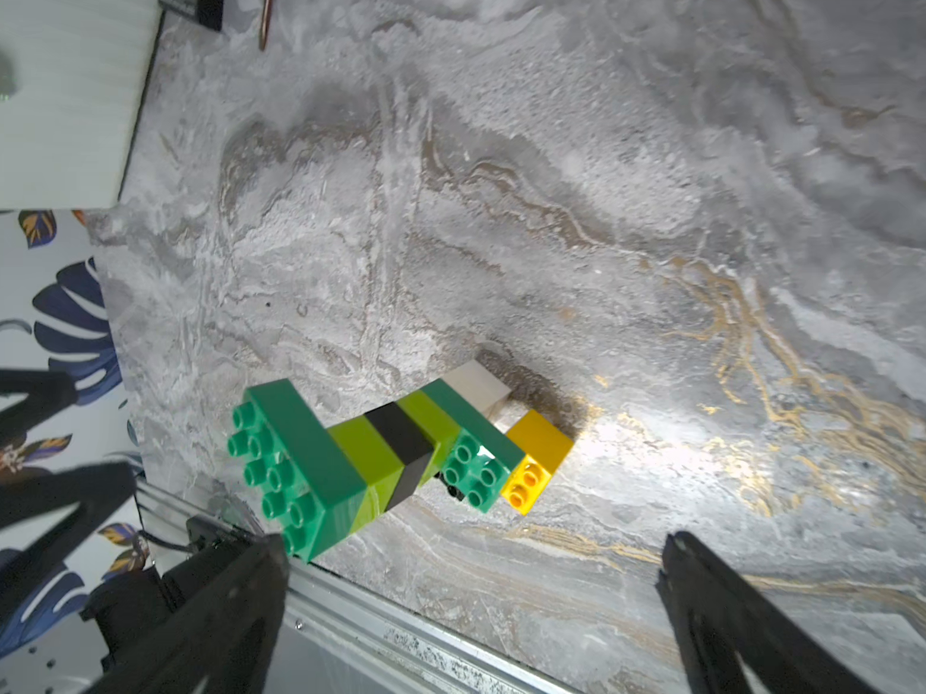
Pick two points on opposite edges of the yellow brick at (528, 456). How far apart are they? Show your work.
Physical span ≈ 4.7 cm
Edges: (502, 495), (550, 424)
Span in pixels = √((550 − 502)² + (495 − 424)²) = 86 px
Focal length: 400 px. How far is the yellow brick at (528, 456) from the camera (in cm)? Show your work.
Depth = focal length × physical span / span in pixels = 400 × 4.7 / 86 = 21.9 cm
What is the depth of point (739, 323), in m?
0.18
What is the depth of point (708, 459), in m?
0.20
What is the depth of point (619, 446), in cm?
22.3
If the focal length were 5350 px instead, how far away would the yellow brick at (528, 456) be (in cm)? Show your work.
Depth = focal length × physical span / span in pixels = 5350 × 4.7 / 86 = 292.4 cm
